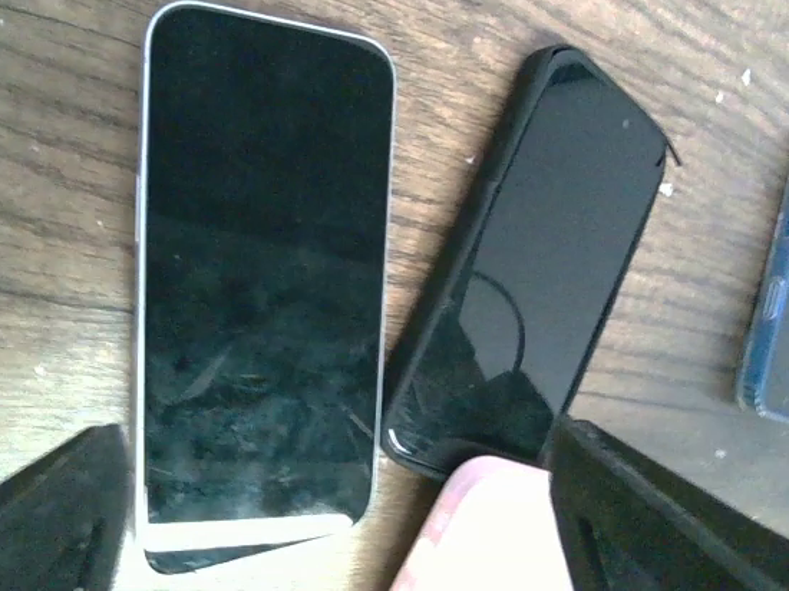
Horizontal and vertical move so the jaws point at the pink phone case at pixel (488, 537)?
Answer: 5.5 cm to the right and 10.9 cm down, roughly.
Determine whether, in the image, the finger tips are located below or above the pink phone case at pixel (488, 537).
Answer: In the image, the finger tips are above the pink phone case at pixel (488, 537).
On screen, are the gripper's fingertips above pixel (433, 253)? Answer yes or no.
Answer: No.
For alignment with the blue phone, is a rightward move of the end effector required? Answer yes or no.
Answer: yes
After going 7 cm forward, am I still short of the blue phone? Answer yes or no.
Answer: yes
